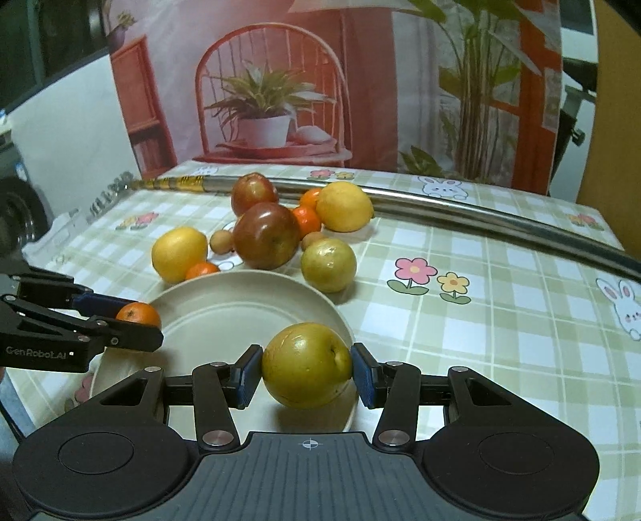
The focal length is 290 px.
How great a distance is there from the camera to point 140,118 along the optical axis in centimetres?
75.6

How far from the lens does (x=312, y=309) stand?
23.1 cm

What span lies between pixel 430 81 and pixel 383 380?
0.658 m

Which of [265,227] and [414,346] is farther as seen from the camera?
[265,227]

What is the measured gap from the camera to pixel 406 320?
0.235 m

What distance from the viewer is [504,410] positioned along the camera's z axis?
0.059m

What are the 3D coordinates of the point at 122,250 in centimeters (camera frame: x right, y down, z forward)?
(-27.2, -4.4, 38.3)

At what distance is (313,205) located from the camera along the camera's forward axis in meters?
0.357

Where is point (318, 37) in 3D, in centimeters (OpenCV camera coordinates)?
(2.6, -54.0, 50.4)

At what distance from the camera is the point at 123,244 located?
0.395 metres

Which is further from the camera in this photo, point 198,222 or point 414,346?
point 198,222

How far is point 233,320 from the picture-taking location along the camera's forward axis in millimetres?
249

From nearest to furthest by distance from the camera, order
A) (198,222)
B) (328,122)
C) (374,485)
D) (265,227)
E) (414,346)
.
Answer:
(374,485), (414,346), (265,227), (198,222), (328,122)

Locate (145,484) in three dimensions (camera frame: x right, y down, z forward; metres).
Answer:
(-0.029, 0.036, 0.038)

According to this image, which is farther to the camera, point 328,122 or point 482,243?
point 328,122

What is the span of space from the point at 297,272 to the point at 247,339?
9.1 cm

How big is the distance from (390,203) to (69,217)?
1.368 metres

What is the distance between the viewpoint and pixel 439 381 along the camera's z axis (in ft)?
0.281

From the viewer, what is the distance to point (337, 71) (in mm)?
552

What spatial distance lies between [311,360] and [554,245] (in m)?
0.334

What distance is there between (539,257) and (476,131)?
1.372ft

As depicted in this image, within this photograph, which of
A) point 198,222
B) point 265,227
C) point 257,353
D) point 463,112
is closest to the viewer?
point 257,353

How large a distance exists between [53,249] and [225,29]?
1.059m
